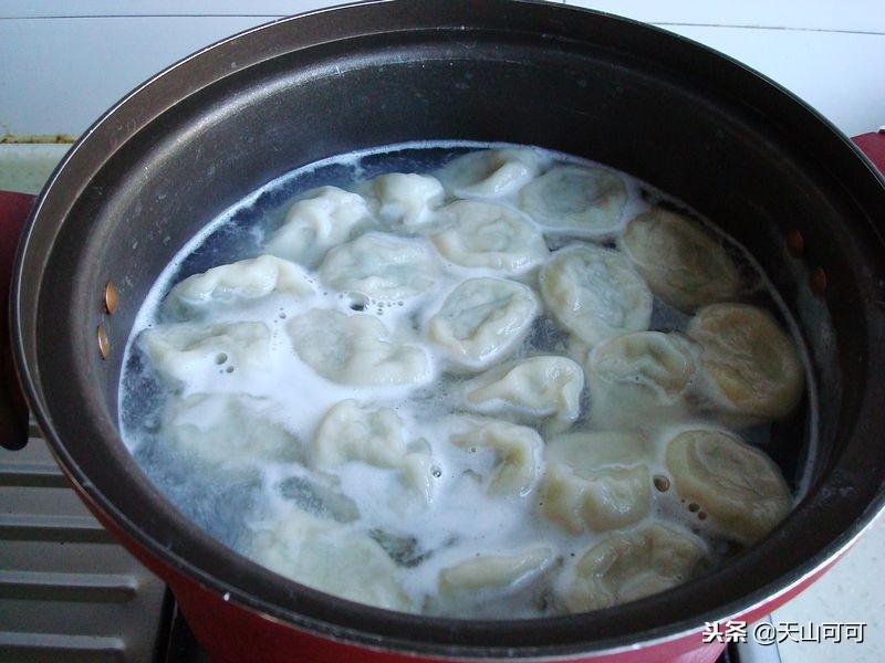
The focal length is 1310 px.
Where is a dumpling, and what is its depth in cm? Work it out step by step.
Location: (330, 559)
Edges: (258, 529), (413, 602)
Size in pixels = sqrt((413 - 258)^2 + (602 - 529)^2) = 171 px
Actual size: about 5.5 cm
Depth = focal length * actual size / size in pixels = 1310 * 5.5 / 171 = 42.1 cm
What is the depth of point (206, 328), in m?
0.49
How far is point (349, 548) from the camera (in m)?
0.42
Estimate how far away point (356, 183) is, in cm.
55.0
